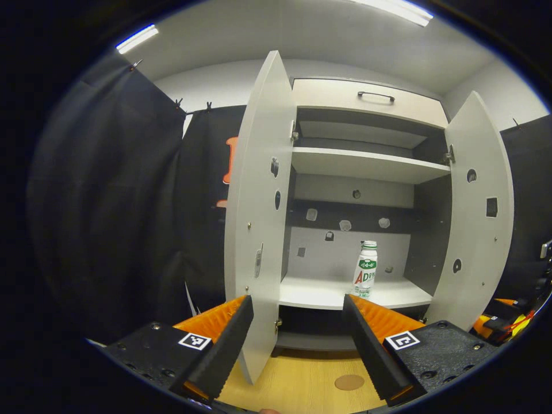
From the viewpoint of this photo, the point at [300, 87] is 46 cm away.
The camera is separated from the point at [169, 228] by 84 cm.
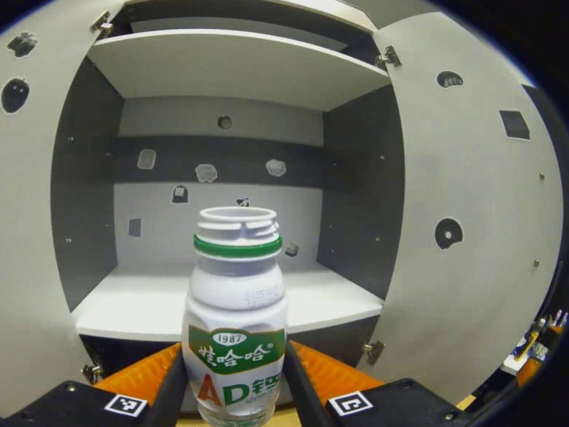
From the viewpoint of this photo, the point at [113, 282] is 32 cm away.
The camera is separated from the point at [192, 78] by 37 cm.
